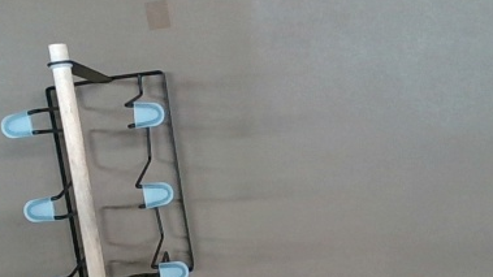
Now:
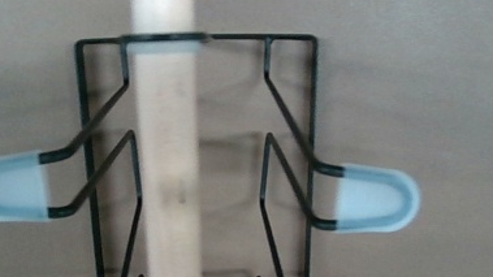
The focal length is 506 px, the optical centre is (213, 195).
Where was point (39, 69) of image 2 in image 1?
[29, 105]
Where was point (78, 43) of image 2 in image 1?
[47, 89]
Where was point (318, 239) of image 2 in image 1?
[186, 179]
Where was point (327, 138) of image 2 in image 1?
[179, 122]
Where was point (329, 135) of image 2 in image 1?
[180, 120]
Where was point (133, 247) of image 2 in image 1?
hidden
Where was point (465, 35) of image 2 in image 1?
[239, 62]
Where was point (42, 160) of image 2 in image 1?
[28, 115]
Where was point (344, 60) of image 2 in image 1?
[181, 82]
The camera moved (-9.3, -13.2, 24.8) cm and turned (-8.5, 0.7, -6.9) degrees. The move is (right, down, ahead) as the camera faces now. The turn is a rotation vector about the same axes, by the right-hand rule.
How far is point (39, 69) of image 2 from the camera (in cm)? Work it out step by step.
In image 1: (29, 105)
Lens distortion: small
With the camera's turn undone = (29, 105) rotated by (8.5, -0.7, 6.9) degrees = (31, 1)
Parallax in y = 1 - 69 = -68 px
Pixels from centre = 1 - 195 = -194 px
Depth = (focal length * move down - pixels from centre * move ahead) / parallax = (506 * (-13.2) - (-194) * 24.8) / (-68) = (-6679.2 - (-4811.2)) / (-68) = -1868 / (-68) = 27.5 cm
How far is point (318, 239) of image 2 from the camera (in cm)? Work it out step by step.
In image 1: (186, 179)
Lens distortion: small
With the camera's turn undone = (186, 179) rotated by (8.5, -0.7, 6.9) degrees = (186, 99)
Parallax in y = 99 - 239 = -140 px
Pixels from centre = 99 - 195 = -96 px
Depth = (focal length * move down - pixels from centre * move ahead) / parallax = (506 * (-13.2) - (-96) * 24.8) / (-140) = (-6679.2 - (-2380.8)) / (-140) = -4298.4 / (-140) = 30.7 cm
